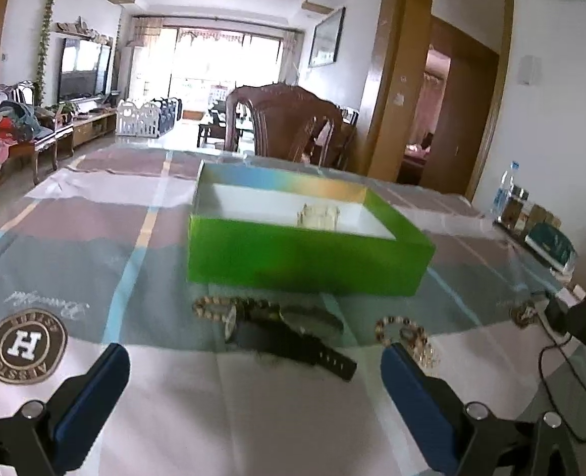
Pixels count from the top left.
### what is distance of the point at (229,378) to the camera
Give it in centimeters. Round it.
21 cm

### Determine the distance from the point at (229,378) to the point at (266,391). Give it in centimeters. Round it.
3 cm

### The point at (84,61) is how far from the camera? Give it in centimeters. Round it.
328 cm

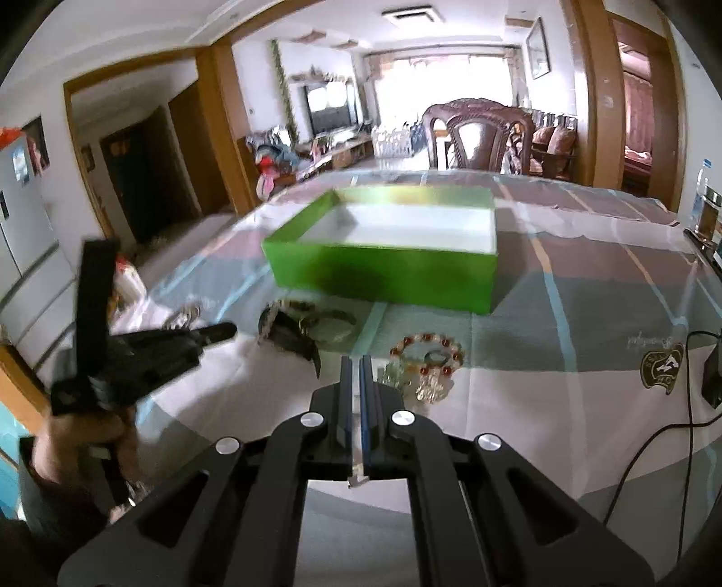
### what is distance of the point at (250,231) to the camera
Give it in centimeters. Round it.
58 cm

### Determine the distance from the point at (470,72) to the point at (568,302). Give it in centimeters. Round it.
606 cm

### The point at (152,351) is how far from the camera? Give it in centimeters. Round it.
15 cm

